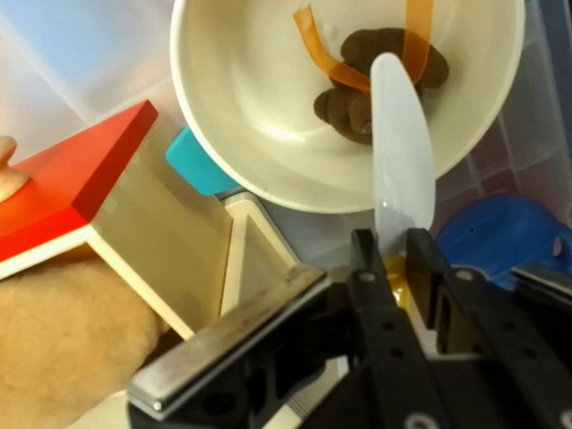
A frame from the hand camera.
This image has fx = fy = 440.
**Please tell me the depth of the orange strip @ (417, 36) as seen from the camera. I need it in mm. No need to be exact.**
~178 mm

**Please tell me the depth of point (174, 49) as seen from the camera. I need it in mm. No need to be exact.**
~150 mm

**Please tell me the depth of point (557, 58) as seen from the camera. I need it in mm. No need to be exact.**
~215 mm

